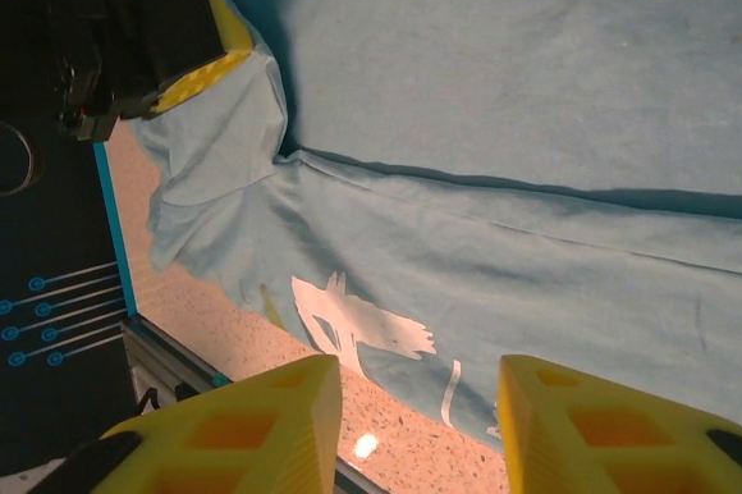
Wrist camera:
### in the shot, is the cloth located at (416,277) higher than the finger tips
Yes.

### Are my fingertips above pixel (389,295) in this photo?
No.

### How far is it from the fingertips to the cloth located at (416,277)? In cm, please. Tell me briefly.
Roughly 17.9 centimeters.

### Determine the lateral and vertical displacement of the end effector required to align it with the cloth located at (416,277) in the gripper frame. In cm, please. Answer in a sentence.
Go 0.1 centimeters right and 8.9 centimeters down.

